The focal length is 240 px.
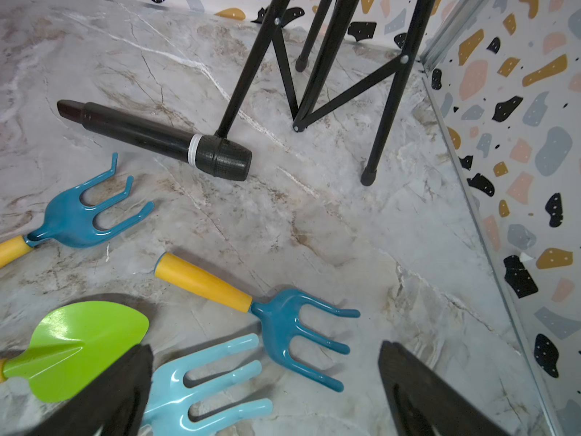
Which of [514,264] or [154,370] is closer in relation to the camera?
[154,370]

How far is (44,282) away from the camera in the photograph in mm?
217

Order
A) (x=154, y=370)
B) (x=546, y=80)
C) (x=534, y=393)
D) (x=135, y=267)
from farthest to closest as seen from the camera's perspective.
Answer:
(x=546, y=80) > (x=534, y=393) > (x=135, y=267) > (x=154, y=370)

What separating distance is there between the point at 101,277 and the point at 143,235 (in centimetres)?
5.4

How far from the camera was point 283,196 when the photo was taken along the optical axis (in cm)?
32.3

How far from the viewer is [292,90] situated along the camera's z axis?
30.7 cm

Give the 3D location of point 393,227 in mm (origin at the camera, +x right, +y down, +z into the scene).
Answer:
(139, 12, 351)

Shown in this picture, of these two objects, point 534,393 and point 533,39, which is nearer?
point 534,393

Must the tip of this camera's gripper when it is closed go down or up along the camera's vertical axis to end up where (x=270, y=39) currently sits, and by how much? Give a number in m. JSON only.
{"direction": "up", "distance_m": 0.202}

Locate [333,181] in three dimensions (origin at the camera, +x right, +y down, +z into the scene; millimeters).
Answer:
(59, -48, 353)

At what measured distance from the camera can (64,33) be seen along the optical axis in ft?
1.06

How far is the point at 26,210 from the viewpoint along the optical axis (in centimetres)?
23.3

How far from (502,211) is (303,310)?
0.38 metres

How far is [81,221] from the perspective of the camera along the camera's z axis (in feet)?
0.78

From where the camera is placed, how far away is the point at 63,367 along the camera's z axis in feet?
0.65

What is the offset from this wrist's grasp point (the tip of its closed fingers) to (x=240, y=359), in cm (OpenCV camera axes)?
(-4.3, 8.2, 14.8)

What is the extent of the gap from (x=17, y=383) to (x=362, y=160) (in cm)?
44.6

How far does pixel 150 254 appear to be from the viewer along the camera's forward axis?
9.96 inches

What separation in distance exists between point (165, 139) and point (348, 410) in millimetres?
336

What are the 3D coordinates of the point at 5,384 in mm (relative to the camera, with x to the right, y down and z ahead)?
(-242, 132, 186)

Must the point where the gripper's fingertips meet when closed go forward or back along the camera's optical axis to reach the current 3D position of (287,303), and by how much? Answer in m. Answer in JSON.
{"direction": "forward", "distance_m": 0.170}

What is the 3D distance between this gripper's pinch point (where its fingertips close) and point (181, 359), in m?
0.17

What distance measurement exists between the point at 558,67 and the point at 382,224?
32.2cm

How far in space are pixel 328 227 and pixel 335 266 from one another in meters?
0.05

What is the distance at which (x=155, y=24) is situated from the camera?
376 mm

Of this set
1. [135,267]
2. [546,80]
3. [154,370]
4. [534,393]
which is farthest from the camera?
[546,80]

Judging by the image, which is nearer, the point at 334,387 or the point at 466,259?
the point at 334,387
